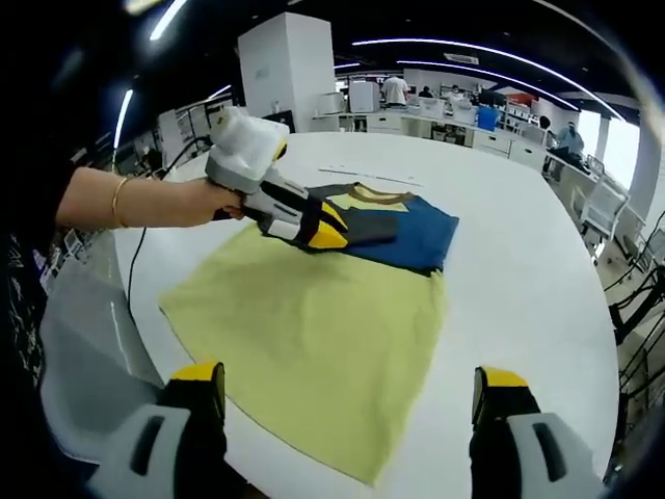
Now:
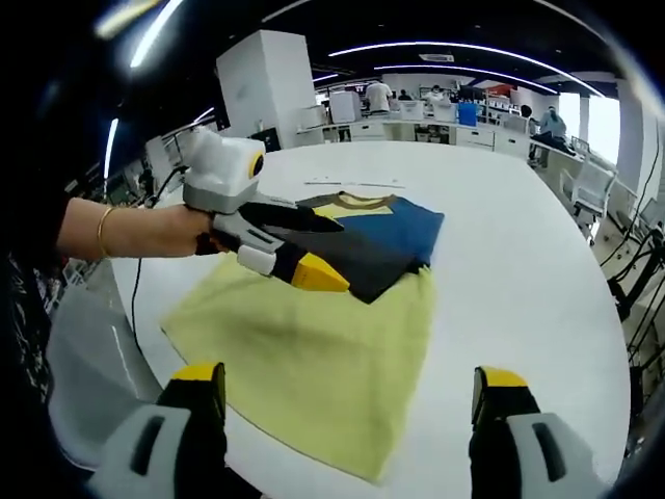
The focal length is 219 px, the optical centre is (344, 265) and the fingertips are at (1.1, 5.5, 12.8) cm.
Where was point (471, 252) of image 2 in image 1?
[483, 260]
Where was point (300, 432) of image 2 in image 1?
[301, 431]
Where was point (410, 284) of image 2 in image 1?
[422, 287]
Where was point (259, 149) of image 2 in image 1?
[284, 132]
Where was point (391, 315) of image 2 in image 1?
[400, 316]
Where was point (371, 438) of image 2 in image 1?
[371, 439]
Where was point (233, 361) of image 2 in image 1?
[233, 350]
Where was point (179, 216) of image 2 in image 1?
[200, 189]
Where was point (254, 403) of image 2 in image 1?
[254, 398]
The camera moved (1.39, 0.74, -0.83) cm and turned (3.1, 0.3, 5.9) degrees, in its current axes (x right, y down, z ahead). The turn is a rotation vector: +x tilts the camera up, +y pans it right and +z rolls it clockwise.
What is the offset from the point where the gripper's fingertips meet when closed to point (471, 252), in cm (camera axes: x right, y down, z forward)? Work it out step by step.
Same point in image 1: (483, 260)
Lens distortion: too large to triangulate
Estimated depth ≈ 27.9 cm
Right of the camera ≈ 18.4 cm
Down from the camera ≈ -1.9 cm
Offset = (right, down, depth) - fingertips = (18.4, -1.9, 27.9) - (1.1, 5.5, 12.8) = (17.3, -7.4, 15.1) cm
Would the fingertips close on that exact spot? no
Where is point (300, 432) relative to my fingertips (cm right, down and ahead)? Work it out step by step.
Same point in image 1: (301, 431)
Lens distortion: large, but it mostly cancels out here
Without the rotation = (301, 431) rotated by (-3.1, -0.3, -5.9) degrees = (317, 454)
Shift in y = 454 - 432 = 22 px
Pixels from centre = 454 - 265 = 189 px
Depth = (focal length * move down - pixels from centre * move ahead) / shift = (219 * 0.74 - 189 * (-0.83)) / 22 = (162.06 - (-156.87)) / 22 = 318.93 / 22 = 14.5 cm
Right of the camera ≈ -3.7 cm
Down from the camera ≈ 14.4 cm
Offset = (right, down, depth) - fingertips = (-3.7, 14.4, 14.5) - (1.1, 5.5, 12.8) = (-4.8, 8.9, 1.7) cm
Would the fingertips close on that exact spot? no
